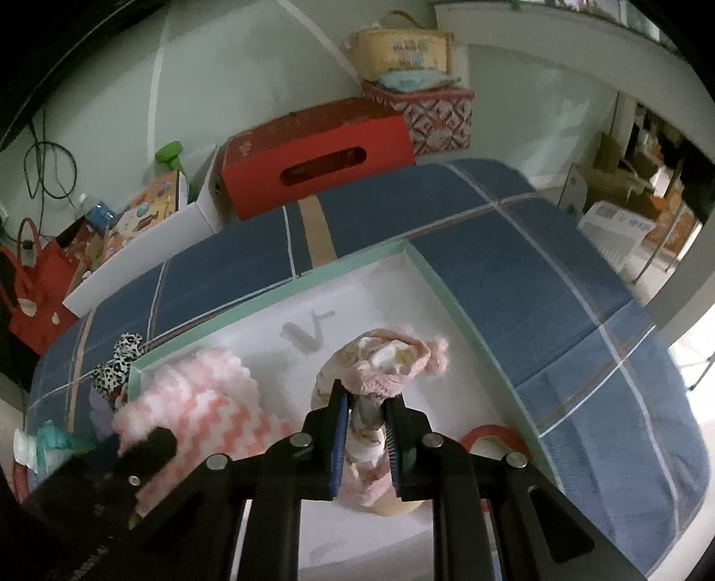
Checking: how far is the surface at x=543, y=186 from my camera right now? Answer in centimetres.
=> About 97.2 centimetres.
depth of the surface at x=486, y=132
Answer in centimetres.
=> About 72.0 centimetres.
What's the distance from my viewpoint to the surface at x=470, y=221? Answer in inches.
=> About 10.6 inches.
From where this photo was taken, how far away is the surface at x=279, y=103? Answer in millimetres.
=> About 491 millimetres.
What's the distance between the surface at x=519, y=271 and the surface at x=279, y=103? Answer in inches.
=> About 25.0 inches.
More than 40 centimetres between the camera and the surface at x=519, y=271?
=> No.
